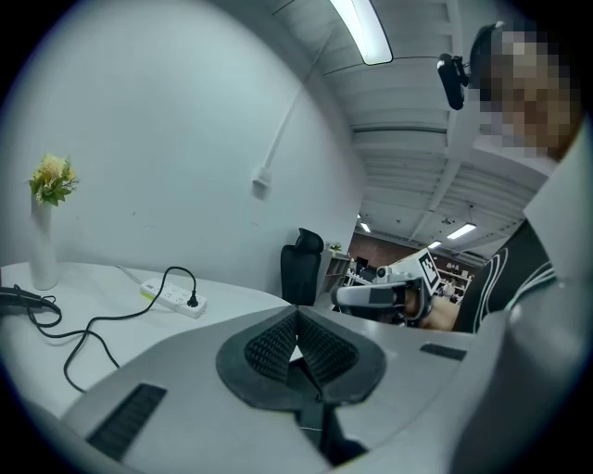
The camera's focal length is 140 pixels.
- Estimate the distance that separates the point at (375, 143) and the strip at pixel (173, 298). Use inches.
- About 82.1 inches, straight-line.
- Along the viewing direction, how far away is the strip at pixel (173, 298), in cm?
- Maybe 33.7 centimetres.
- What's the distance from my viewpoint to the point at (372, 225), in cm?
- 425.2 centimetres.
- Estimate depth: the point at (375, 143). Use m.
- 1.330 metres.
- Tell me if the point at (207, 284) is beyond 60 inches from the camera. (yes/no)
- No.
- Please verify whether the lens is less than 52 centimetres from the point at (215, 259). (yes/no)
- No.
